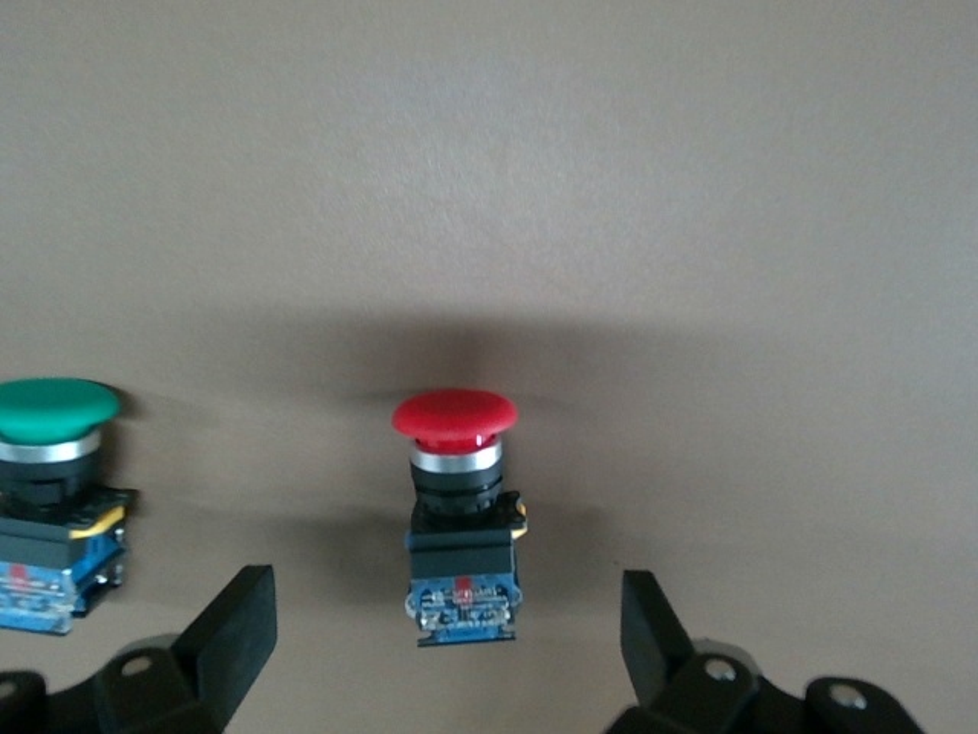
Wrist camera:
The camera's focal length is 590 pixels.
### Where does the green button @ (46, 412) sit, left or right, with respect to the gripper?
Left.

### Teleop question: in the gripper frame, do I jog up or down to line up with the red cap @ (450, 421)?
Up.

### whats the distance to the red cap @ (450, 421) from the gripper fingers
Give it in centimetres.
4.6cm.

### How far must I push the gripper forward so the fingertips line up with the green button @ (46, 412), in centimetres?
2.1cm.

